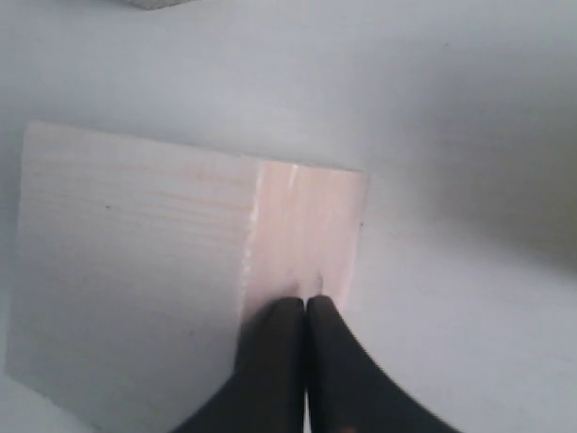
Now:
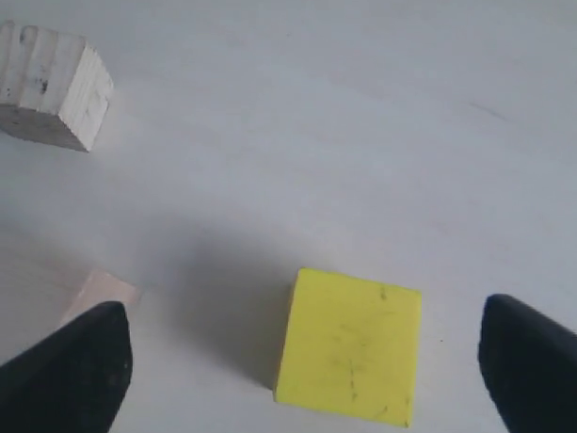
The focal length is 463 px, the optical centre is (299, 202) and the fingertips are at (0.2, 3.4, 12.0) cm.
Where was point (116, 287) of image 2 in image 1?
[323, 182]
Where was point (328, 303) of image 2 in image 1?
out of view
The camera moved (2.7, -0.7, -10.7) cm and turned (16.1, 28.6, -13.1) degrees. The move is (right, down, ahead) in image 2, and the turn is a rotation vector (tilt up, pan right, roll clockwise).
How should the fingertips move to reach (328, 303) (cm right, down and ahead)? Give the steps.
Match in image 1: out of view, so can't triangulate
Depth by eye ≈ 21.5 cm
Right of the camera = (x - centre x) * depth / focal length = (328 - 299) * 21.5 / 463 = 1.3 cm
Down from the camera = (y - centre y) * depth / focal length = (303 - 202) * 21.5 / 463 = 4.7 cm
From the fingertips = (right, down, depth) - fingertips = (1.3, 4.7, 21.5) - (0.2, 3.4, 12.0) = (1.1, 1.3, 9.5) cm
Between the fingers? no
